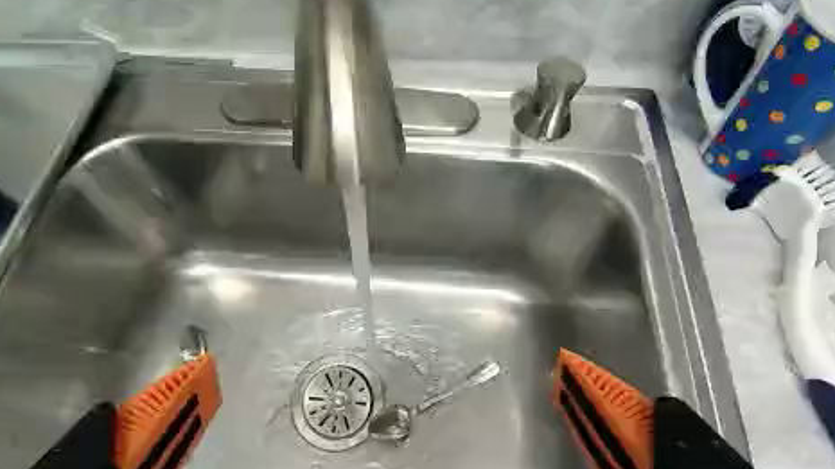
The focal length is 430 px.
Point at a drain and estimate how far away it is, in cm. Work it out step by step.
Position in the image: (334, 403)
Endpoints: (315, 447), (353, 356)
Size in the image = √((353 − 315)² + (447 − 356)²) = 99 px
Real size ≈ 11.2 cm
Distance = focal length × real size / size in the image = 430 × 11.2 / 99 = 48.6 cm
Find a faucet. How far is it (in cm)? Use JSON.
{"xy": [334, 67], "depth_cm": 18.1}
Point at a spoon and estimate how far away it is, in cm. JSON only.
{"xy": [455, 392], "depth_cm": 51.1}
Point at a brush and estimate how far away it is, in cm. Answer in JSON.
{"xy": [826, 336], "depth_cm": 30.9}
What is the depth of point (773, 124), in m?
0.323
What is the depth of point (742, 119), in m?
0.344
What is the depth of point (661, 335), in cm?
32.8
